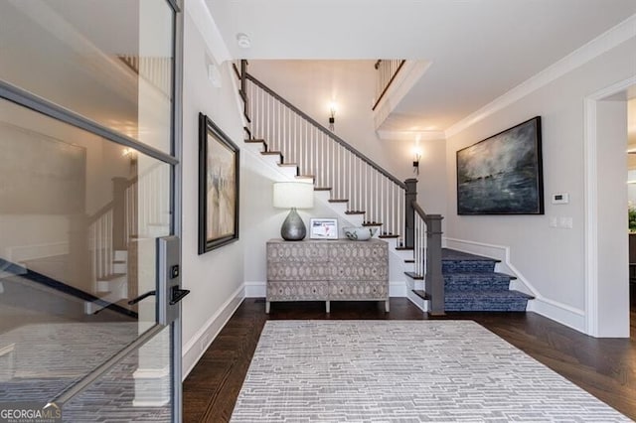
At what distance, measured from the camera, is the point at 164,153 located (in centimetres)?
134

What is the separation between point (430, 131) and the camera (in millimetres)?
5680

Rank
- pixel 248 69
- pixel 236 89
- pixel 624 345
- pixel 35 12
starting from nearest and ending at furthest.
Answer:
pixel 35 12, pixel 624 345, pixel 236 89, pixel 248 69

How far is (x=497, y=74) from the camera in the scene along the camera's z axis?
3.52 meters

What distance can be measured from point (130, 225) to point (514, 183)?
14.1 ft

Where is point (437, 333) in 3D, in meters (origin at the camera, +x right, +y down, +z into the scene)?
(1.24, 1.26, 3.07)

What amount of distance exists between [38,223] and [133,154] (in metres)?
0.50

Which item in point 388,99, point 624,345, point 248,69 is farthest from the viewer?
point 248,69

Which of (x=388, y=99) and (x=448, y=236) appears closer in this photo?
(x=388, y=99)

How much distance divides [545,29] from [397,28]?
4.32 ft

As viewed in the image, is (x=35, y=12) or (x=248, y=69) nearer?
(x=35, y=12)

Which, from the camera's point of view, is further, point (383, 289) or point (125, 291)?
point (383, 289)

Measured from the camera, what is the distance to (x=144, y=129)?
154 centimetres

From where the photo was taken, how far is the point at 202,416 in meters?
1.79

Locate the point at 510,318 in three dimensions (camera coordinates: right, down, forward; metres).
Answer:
(2.28, 1.27, 3.52)

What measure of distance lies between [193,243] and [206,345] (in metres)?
1.00

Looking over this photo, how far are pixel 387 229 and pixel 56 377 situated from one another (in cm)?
405

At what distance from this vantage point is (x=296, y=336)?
2.99m

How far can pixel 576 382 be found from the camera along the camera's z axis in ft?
7.12

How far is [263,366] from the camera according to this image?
7.80 feet

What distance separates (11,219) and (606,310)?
4.50 m

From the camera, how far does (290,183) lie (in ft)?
12.9

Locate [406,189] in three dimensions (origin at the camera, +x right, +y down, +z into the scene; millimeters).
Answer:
(1323, -333, 4414)
